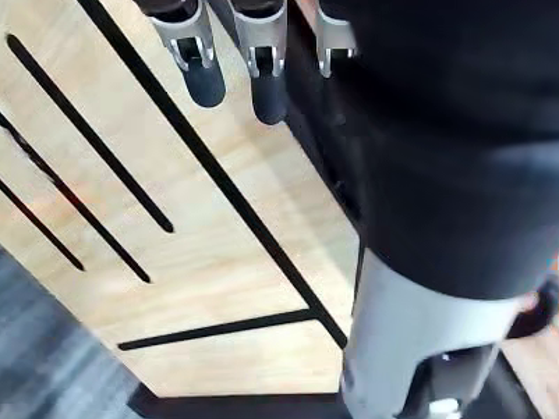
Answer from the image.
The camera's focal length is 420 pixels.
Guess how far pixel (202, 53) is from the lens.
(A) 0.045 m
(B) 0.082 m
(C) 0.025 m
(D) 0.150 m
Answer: D
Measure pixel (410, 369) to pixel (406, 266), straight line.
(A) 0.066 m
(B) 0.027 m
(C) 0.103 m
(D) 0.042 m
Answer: B
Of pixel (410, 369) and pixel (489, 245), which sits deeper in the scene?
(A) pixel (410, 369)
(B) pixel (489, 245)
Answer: A
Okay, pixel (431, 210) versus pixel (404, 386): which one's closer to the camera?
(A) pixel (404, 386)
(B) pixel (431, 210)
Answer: B
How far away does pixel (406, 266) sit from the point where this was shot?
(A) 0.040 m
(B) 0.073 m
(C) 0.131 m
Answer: B
